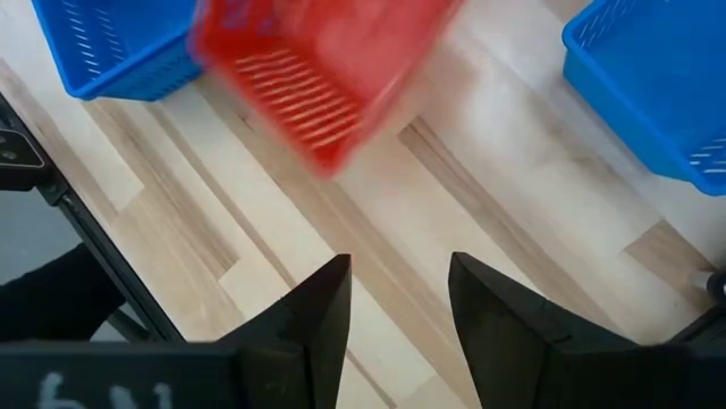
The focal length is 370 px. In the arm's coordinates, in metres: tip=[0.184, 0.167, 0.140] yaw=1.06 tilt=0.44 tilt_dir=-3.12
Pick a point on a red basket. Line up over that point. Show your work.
Red basket: pixel (315, 58)
Spot straight below the gripper: (435, 236)
Offset right in the image ≈ -0.085 m
Offset up in the image ≈ 0.129 m
Image right, in the arm's axes = (cos(yaw), sin(yaw)) = (cos(1.06), sin(1.06)) = (0.489, 0.872)
Image up, in the arm's axes = (-sin(yaw), cos(yaw)) = (-0.872, 0.489)
Move = offset right × image right + offset up × image up = -0.085 × (0.489, 0.872) + 0.129 × (-0.872, 0.489) = (-0.154, -0.011) m
Target = tip + move = (0.184, 0.167) + (-0.154, -0.011) = (0.030, 0.156) m
Distance to move = √((-0.154)² + (-0.011)²) = 0.154 m
Already lined up (within 0.02 m)? 0.154 ≥ 0.02, so no
